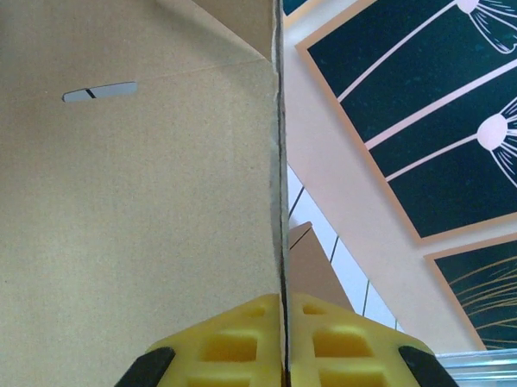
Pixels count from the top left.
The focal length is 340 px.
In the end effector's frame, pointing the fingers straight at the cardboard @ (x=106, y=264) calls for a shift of 3.7 in to the left and 1.9 in down.
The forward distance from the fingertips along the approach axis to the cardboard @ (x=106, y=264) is 3.1 in.
